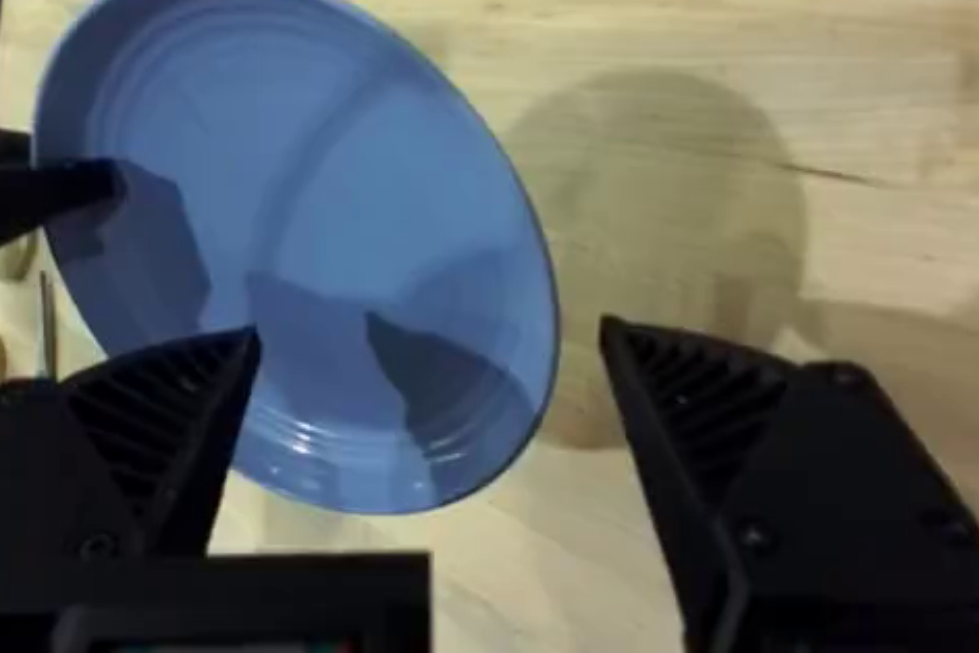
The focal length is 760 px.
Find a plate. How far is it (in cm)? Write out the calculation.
Position in the image: (298, 217)
Edge pixels: (70, 27), (526, 440)
Size in pixels = √((526 - 70)² + (440 - 27)²) = 615 px
Actual size ≈ 16.5 cm
Distance from the camera = focal length · actual size / size in pixels = 760 · 16.5 / 615 = 20.4 cm
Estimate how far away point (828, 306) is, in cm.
27.9
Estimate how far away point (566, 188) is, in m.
0.350
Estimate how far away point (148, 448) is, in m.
0.144
